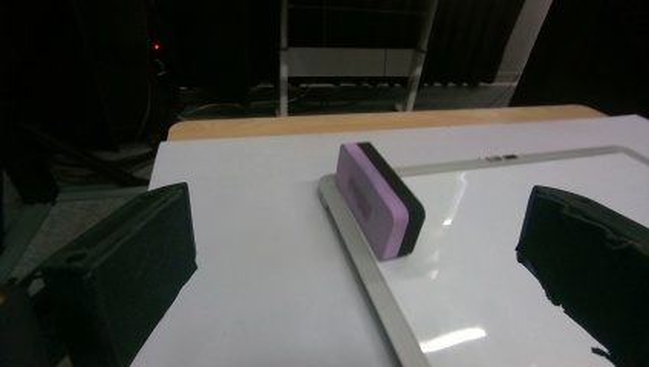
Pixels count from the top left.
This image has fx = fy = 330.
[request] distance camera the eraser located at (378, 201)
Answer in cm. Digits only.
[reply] 25.1
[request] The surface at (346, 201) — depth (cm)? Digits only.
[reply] 31.4
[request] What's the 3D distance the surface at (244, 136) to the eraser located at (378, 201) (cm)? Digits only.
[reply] 27.8
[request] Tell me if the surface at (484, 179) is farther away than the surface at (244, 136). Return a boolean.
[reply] false
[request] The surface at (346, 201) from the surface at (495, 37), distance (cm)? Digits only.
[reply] 253.0
